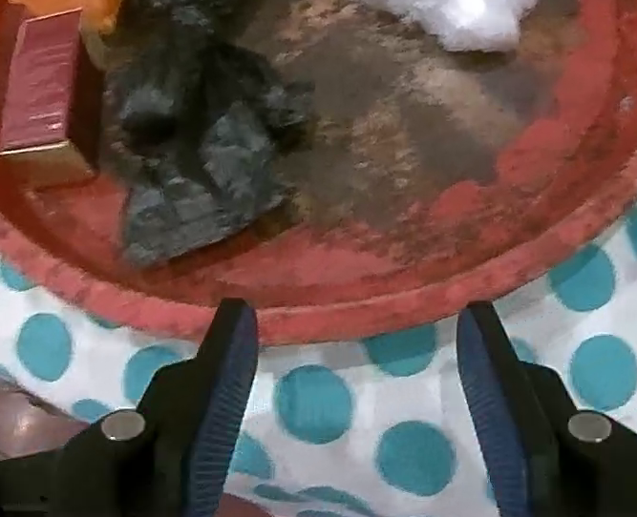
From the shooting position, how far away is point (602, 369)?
167 mm

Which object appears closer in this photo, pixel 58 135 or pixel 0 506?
pixel 0 506

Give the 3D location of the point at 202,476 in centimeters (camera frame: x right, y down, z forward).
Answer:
(-1.7, 3.3, 8.2)

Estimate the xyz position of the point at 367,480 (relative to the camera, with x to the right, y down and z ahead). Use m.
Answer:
(0.014, 0.068, 0.169)

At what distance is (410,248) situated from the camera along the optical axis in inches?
7.29

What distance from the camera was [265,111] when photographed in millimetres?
187

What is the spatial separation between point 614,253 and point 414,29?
11.3cm

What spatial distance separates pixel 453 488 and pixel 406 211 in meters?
0.090

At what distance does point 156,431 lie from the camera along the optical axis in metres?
0.082

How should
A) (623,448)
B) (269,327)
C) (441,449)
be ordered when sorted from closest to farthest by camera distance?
(623,448), (269,327), (441,449)

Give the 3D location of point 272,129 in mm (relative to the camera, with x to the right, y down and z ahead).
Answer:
(-15, -42, 188)

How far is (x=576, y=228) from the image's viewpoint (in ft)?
0.469

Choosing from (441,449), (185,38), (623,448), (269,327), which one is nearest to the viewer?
(623,448)

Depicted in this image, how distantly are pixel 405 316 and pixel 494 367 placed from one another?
4.9cm

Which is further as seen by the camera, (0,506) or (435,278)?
(435,278)

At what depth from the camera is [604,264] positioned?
0.177 metres

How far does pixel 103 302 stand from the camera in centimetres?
15.0

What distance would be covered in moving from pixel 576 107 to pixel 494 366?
13.8cm

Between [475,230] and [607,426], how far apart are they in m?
0.114

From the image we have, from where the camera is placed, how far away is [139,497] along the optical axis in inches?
2.94

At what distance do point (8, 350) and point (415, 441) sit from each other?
142mm

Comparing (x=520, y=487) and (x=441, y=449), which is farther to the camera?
(x=441, y=449)

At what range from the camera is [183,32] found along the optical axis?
190 mm
